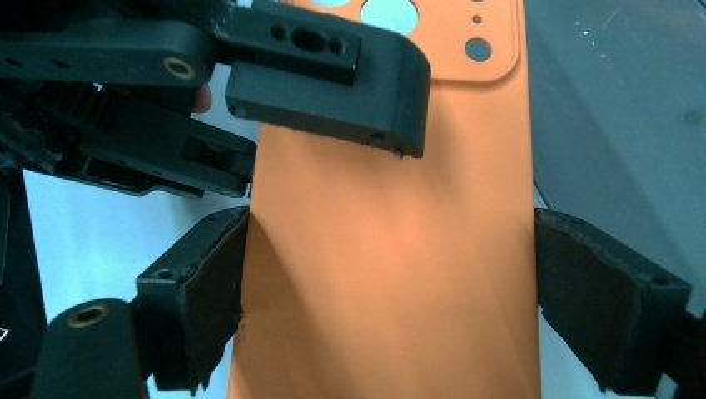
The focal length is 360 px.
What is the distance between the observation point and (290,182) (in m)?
0.08

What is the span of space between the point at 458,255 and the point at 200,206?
13.8 centimetres

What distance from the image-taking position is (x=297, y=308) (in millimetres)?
78

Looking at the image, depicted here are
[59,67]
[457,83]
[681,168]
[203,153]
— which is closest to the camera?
[59,67]

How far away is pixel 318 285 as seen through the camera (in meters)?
0.08

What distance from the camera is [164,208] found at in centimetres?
17.9

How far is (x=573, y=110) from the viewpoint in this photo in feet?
0.57

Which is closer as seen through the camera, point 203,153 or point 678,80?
point 203,153

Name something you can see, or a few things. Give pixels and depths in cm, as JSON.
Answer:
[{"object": "orange phone case", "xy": [392, 250], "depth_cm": 8.0}]

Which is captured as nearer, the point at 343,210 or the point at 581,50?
the point at 343,210

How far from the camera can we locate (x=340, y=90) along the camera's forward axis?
6.6 cm

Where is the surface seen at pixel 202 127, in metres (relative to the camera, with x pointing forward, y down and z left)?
(0.120, -0.024, 0.050)

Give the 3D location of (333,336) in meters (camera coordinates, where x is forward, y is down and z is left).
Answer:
(0.077, 0.029, 0.004)

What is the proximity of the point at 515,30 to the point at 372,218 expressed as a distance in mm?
58

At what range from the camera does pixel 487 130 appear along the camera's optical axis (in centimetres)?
8.5

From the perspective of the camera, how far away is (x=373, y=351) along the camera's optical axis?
0.08m

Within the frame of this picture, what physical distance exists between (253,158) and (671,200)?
18.0 cm

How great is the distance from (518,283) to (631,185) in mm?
126
